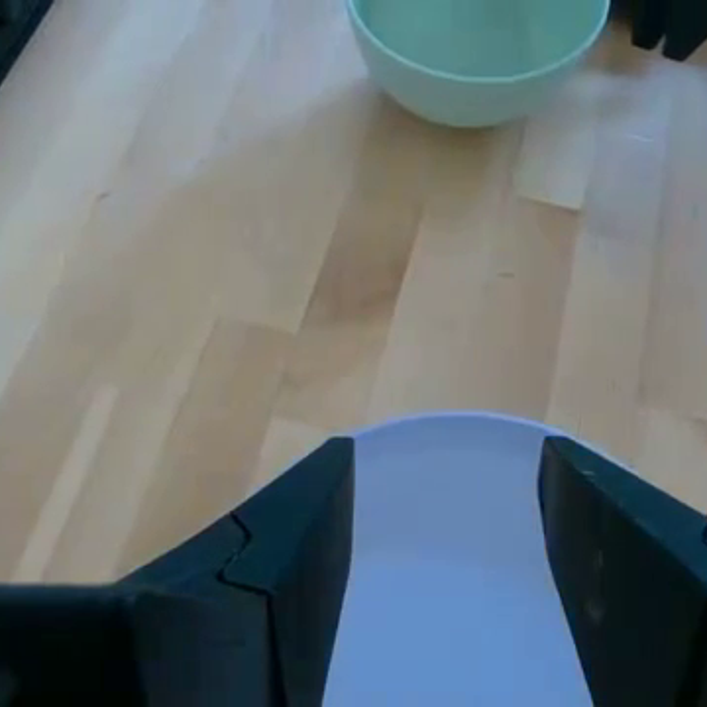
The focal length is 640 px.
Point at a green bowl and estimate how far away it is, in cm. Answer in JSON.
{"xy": [472, 59], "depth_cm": 44.3}
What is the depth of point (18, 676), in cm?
3.5
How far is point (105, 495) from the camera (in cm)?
32.1
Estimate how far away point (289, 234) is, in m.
0.385
